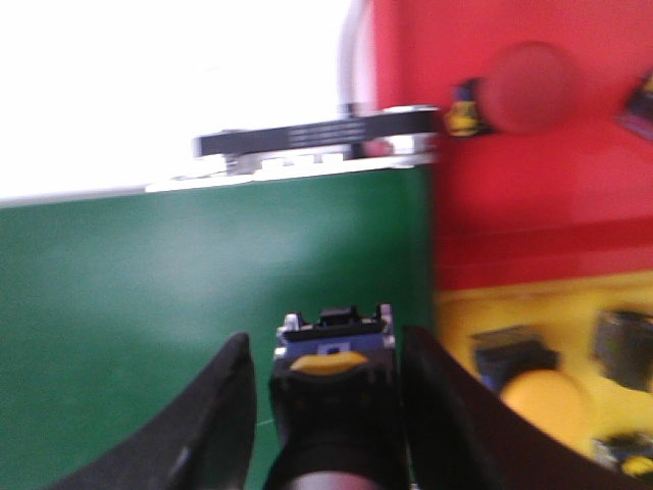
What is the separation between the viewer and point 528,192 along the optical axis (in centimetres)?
28.3

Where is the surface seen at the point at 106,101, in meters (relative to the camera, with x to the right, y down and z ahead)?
(-0.127, -0.077, 0.296)

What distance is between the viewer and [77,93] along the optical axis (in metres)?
0.297

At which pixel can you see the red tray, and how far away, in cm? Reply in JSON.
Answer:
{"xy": [531, 204], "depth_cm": 28.4}

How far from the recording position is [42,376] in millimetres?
241

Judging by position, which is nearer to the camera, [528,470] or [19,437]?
[528,470]

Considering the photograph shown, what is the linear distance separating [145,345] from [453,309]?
167 mm

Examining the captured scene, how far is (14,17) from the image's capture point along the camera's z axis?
29.5 centimetres

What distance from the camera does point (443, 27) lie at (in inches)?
10.85

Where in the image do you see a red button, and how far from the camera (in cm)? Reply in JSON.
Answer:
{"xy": [525, 86], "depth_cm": 20.7}

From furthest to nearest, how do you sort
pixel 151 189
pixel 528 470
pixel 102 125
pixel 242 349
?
1. pixel 102 125
2. pixel 151 189
3. pixel 242 349
4. pixel 528 470

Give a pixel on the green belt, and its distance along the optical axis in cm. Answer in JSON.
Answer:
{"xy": [154, 338], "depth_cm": 23.5}

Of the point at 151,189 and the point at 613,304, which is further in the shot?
the point at 613,304

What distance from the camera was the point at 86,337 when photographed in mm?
237

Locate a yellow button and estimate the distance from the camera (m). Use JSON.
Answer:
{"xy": [546, 403], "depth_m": 0.219}

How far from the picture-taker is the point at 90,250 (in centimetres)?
23.2

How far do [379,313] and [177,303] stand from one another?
134 millimetres

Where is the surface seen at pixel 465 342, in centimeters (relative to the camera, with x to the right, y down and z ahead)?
(8.3, 6.3, 29.3)

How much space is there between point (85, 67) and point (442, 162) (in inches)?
8.41

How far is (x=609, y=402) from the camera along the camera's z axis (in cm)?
29.5

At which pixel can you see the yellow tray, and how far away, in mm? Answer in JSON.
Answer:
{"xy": [464, 311], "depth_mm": 291}

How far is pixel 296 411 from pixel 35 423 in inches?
8.06
